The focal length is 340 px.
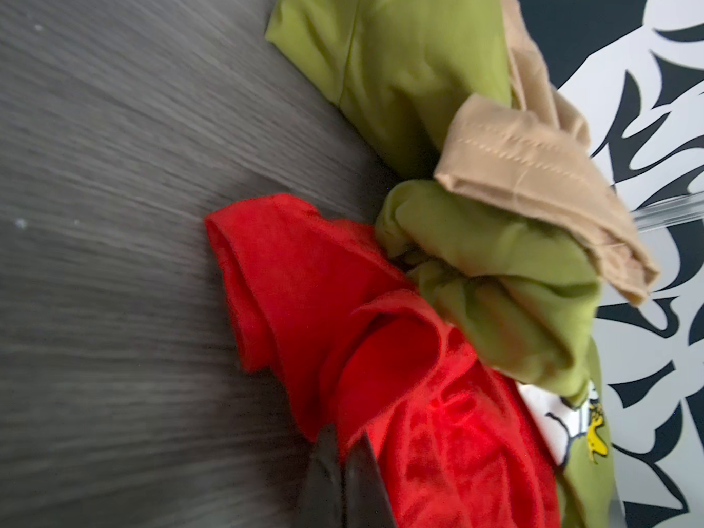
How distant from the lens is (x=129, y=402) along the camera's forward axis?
8.7 cm

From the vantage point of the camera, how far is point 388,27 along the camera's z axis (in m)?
0.130

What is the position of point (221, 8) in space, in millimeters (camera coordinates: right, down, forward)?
(-55, -100, 138)

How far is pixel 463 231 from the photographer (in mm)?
130

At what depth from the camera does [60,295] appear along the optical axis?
8.0 cm

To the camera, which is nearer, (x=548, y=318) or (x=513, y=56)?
(x=548, y=318)

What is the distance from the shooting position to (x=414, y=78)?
13.6 centimetres

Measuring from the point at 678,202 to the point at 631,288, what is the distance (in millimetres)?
727

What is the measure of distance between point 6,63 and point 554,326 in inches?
6.25

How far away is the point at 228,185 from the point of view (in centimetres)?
12.4

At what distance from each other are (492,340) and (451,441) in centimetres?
7.5

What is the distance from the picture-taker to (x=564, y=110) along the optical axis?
211mm

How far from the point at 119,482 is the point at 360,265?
0.089m

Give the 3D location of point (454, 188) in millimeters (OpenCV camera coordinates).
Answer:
(37, -26, 126)

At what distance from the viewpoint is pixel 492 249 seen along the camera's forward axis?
11.9cm

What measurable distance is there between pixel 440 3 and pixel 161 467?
0.165 metres

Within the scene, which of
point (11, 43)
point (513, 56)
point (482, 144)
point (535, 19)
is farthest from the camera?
point (535, 19)

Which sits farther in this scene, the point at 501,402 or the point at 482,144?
the point at 501,402

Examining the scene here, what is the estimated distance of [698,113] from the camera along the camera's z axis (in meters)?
0.471

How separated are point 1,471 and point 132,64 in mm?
105

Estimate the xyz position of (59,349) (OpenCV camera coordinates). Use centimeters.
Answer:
(-6.8, 1.8, 7.8)

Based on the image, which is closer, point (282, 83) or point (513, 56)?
point (282, 83)

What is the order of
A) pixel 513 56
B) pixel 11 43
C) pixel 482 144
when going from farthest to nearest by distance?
1. pixel 513 56
2. pixel 482 144
3. pixel 11 43
